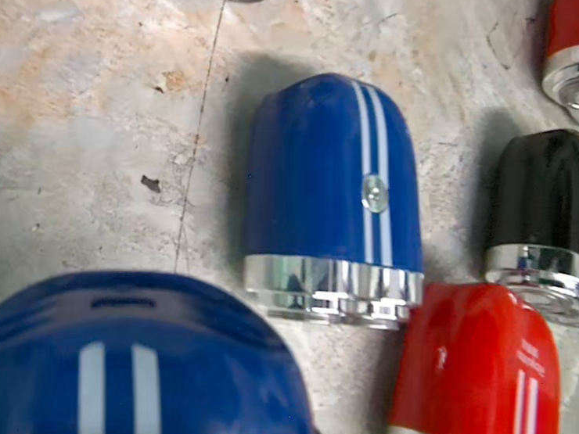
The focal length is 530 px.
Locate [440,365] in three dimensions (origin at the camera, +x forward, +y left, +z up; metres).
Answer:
(0.194, -0.043, -0.042)

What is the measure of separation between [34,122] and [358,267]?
94mm

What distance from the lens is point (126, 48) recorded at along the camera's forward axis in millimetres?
147

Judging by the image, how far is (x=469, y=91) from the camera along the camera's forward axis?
0.261 metres

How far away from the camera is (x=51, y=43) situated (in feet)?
0.429

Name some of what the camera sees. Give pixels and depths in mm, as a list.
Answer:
- blue electric shaver [116,400]: 62 mm

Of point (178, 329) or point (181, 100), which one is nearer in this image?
point (178, 329)

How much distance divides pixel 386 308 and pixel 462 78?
0.441 feet

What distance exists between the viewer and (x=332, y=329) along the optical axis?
7.62 inches

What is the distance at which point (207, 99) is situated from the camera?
0.545 feet

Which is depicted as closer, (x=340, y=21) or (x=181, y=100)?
(x=181, y=100)

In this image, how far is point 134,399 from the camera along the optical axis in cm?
6.3

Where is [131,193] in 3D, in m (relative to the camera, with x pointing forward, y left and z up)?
(0.146, 0.045, 0.006)

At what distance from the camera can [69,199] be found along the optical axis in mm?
133

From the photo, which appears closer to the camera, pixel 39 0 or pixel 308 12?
pixel 39 0

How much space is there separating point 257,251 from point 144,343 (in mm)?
89

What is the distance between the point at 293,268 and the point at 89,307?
0.085 meters

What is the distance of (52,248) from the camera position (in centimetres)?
12.9
